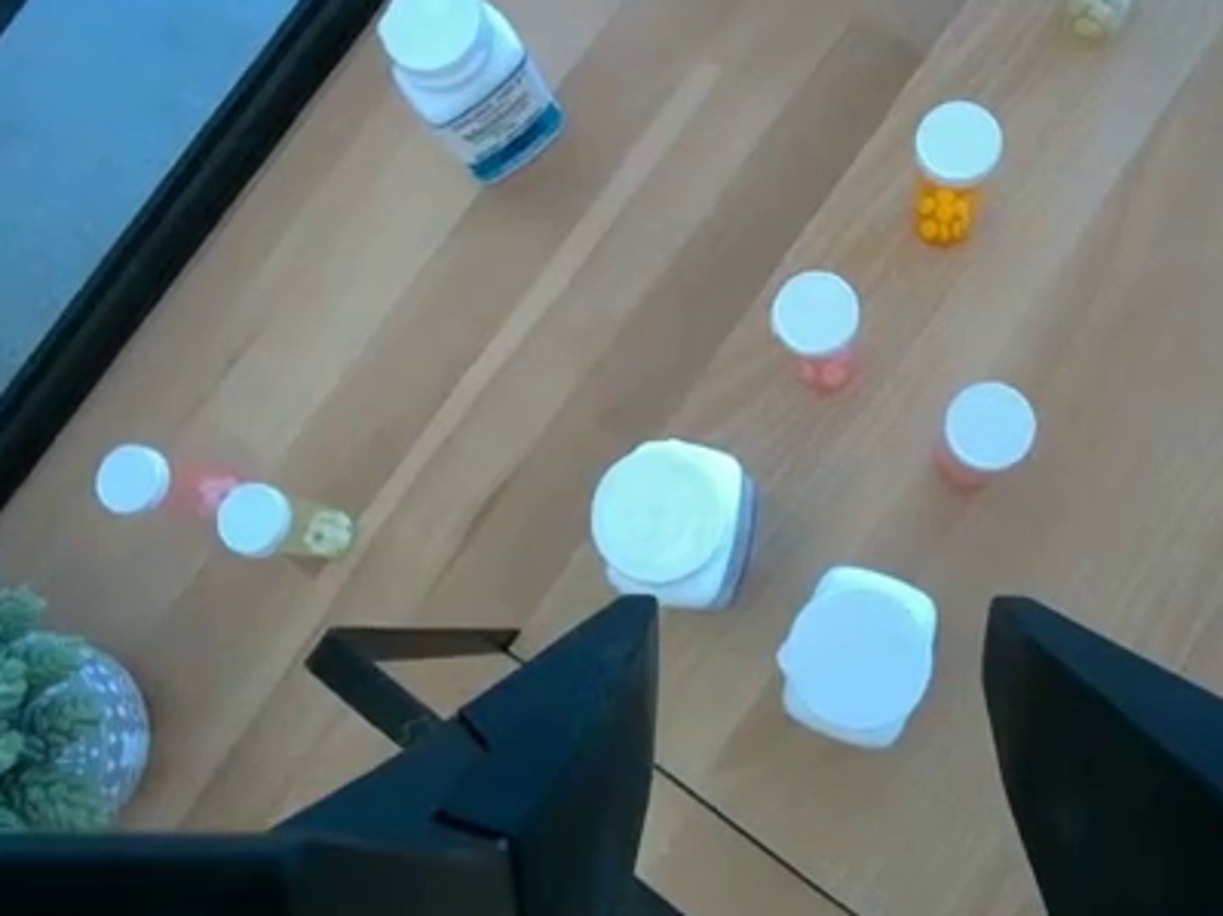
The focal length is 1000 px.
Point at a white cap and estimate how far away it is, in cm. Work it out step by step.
Location: (957, 136)
Endpoints: (918, 143), (1000, 143)
Span in pixels = 1000 − 918 = 82 px
Real span ≈ 2.6 cm
Depth = focal length × real span / span in pixels = 1000 × 2.6 / 82 = 31.7 cm
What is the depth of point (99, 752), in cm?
38.1
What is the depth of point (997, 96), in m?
0.376
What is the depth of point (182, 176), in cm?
45.0
